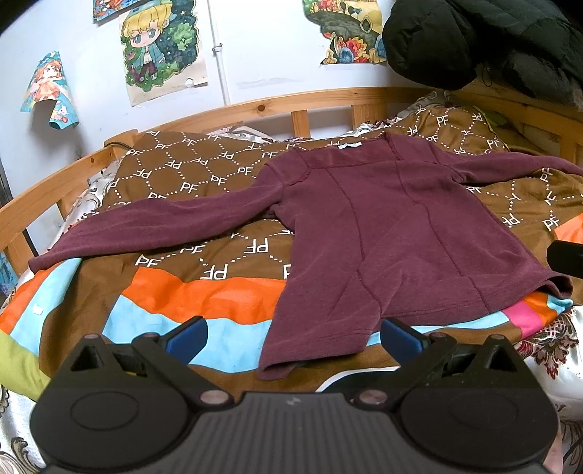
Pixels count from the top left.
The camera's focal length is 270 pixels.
In this picture, how far from the camera is the spot at (279, 283)? Measure in inches. Answer in a sentence. -> It's 12.8 inches away.
In this picture, how far from the camera is the spot at (127, 291)? Measure in inches. Answer in a sentence. -> It's 10.2 inches away.
In this picture, how far from the camera is the spot at (191, 202)? Measure in inches. Answer in a sentence. -> It's 17.1 inches away.
In this picture, how far from the camera is the spot at (414, 181)? Measure in inches. Answer in a sentence. -> It's 18.2 inches away.
In this picture, how far from the camera is the spot at (99, 264)? Measure in inches. Answer in a sentence. -> It's 10.5 inches away.
In this picture, how far from the camera is the spot at (167, 37)? Measure in inches. Answer in a sentence. -> It's 22.0 inches away.
